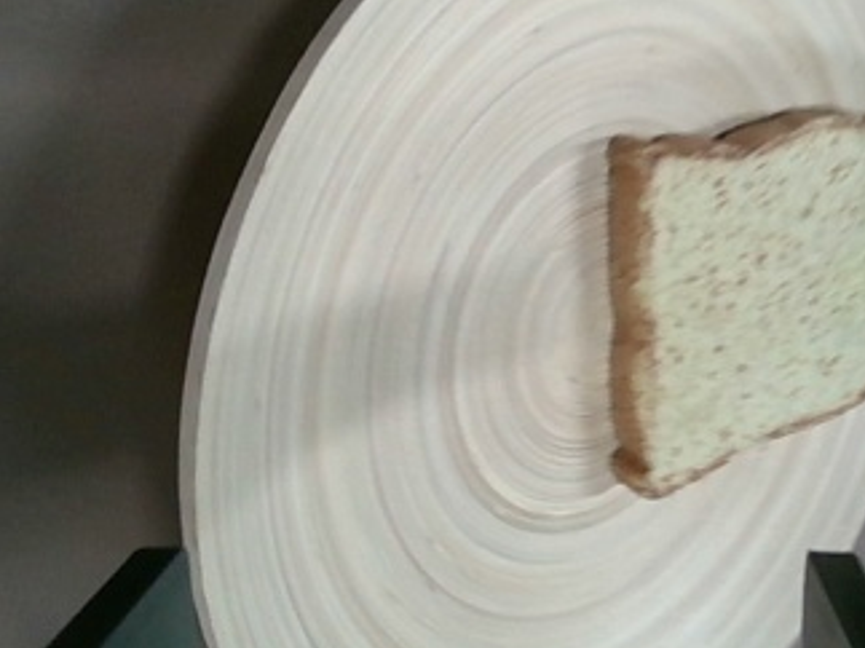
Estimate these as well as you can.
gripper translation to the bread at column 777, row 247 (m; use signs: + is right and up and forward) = [+0.081, +0.037, +0.185]
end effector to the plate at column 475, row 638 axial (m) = 0.137
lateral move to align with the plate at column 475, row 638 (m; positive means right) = -0.016
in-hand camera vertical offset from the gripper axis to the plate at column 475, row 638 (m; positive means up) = -0.074
